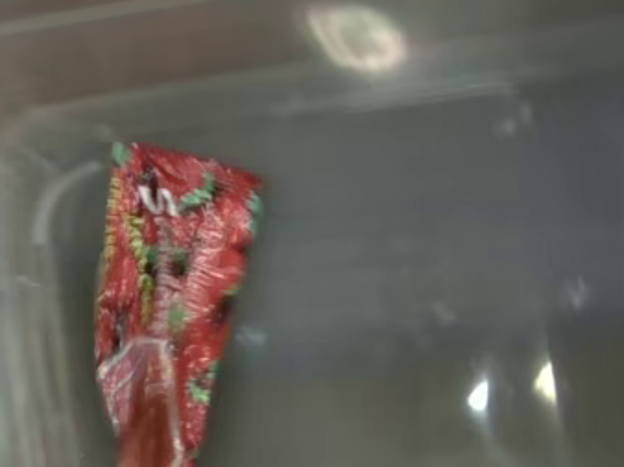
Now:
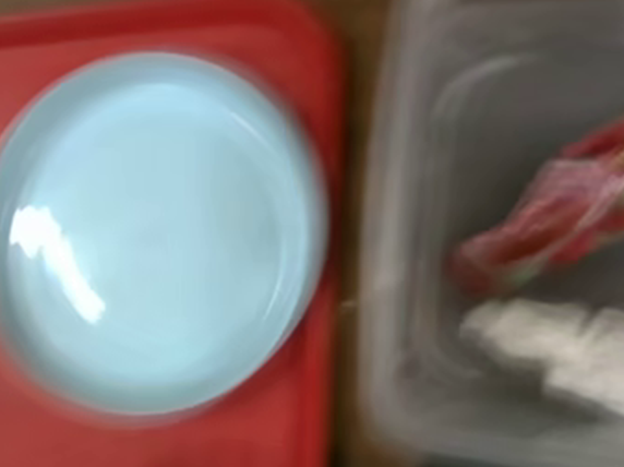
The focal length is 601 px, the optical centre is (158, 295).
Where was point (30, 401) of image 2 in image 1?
out of view
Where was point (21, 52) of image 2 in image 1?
out of view
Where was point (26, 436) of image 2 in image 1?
out of view
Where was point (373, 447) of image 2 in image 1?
out of view
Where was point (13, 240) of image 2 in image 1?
out of view
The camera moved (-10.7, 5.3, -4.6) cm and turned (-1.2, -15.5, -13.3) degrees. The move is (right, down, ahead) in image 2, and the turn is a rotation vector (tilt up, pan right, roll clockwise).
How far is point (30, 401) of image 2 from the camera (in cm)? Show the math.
Match in image 1: out of view, so can't triangulate
Depth by eye ≈ 34.1 cm
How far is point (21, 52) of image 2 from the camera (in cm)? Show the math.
Match in image 1: out of view, so can't triangulate
Depth by eye ≈ 35.1 cm
